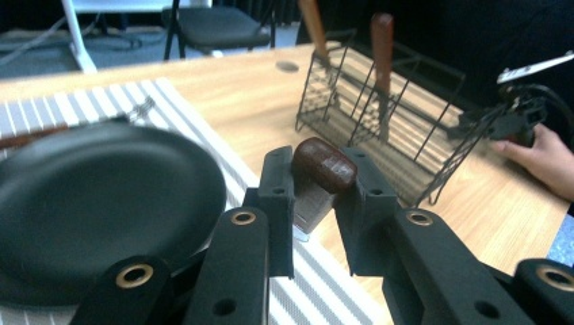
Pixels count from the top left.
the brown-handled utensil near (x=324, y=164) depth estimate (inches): 3.3
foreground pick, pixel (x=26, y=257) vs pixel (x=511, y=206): pixel (x=26, y=257)
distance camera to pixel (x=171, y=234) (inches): 10.5
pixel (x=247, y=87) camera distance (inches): 20.4
